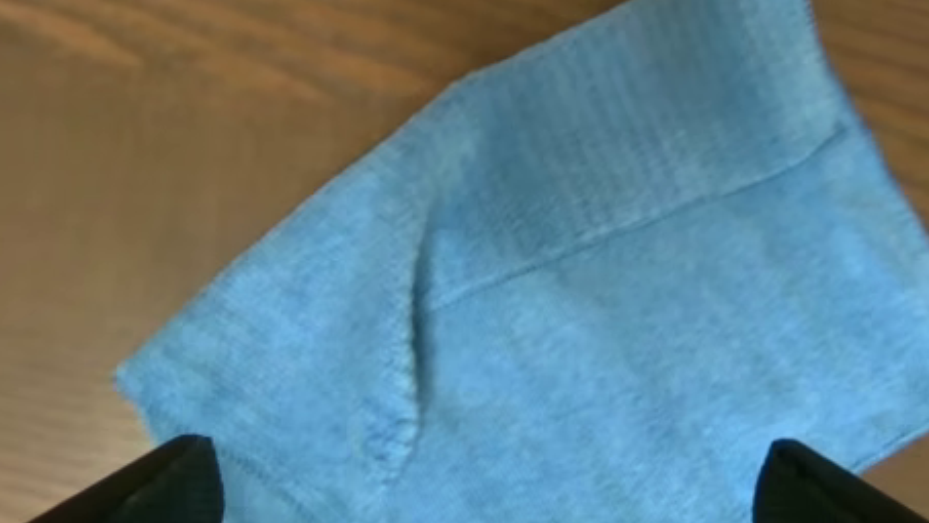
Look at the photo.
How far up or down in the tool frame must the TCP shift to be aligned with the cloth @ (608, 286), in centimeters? Down: 6.5 centimetres
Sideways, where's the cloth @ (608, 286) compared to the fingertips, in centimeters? Right: 5.1 centimetres
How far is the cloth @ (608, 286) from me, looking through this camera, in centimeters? Approx. 27.1 centimetres
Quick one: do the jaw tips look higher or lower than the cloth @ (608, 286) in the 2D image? Lower
